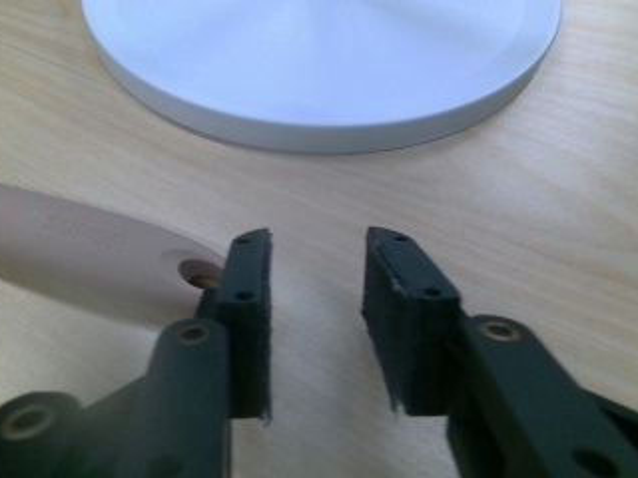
Estimate the distance that separates pixel (x=18, y=445) and pixel (x=581, y=74). In meters, please.
0.214
I need to know: is pixel (x=98, y=232) over 0.16 meters from the camera? True or false?
false
Of the two, pixel (x=347, y=333) and pixel (x=581, y=74), which one is farther back?
pixel (x=581, y=74)
How far off is pixel (x=86, y=309) from whoever took this picture, in meters?
0.114
Out of pixel (x=18, y=445) and pixel (x=487, y=291), which is closer in?
pixel (x=18, y=445)
What distance is there between pixel (x=98, y=232) and pixel (x=487, y=291), in meters?
0.114
Camera-to-pixel (x=581, y=122) range, in meters?
0.167
